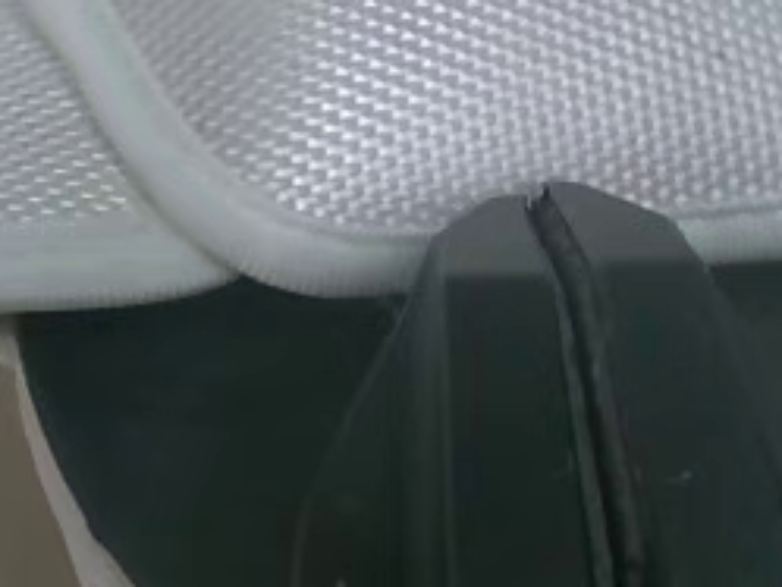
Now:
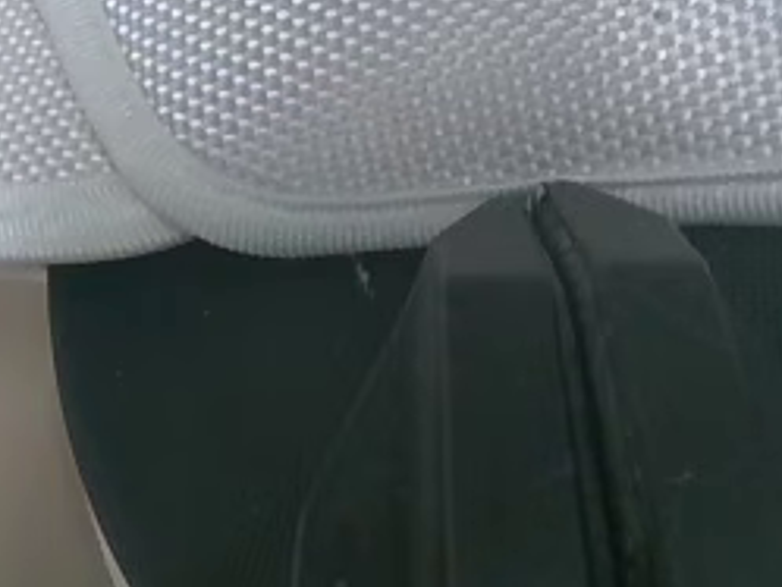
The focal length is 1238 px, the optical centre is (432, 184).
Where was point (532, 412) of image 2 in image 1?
on the gripper
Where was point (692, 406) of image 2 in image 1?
on the gripper
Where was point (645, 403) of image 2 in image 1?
on the gripper
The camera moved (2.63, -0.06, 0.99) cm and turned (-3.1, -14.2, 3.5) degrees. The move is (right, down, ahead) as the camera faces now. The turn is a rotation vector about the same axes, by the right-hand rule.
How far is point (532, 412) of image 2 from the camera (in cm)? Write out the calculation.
In image 1: it moves with the camera, so can't triangulate
Depth by eye ≈ 6.4 cm
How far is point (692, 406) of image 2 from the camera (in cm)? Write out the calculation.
In image 1: it moves with the camera, so can't triangulate
Depth by eye ≈ 6.4 cm
